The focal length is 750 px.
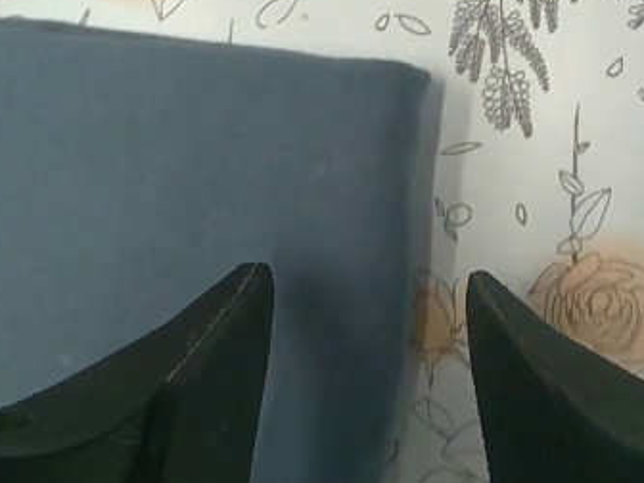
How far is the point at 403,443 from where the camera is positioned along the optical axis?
17.6 centimetres

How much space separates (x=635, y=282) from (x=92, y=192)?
0.123 meters

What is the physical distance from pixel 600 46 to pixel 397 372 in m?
0.083

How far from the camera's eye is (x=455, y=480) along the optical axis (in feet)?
0.571

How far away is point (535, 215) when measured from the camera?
0.520 feet

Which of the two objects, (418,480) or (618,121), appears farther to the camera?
(418,480)

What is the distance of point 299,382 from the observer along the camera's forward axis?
17.4 centimetres

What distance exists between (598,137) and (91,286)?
0.393 feet

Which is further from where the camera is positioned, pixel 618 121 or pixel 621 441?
pixel 618 121

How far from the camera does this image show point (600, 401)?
8.1cm

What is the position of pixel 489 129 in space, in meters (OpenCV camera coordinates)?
(0.036, -0.024, 0.158)

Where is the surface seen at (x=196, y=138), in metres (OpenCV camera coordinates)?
(-0.028, -0.023, 0.171)

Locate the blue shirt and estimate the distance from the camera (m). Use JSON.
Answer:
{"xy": [60, 206], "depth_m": 0.180}

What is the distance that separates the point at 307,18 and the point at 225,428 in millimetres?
96

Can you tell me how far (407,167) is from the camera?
0.530 feet

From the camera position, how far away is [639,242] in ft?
0.502

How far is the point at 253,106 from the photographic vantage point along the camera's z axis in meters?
0.167

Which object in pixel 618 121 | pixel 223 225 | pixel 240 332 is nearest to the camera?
pixel 240 332
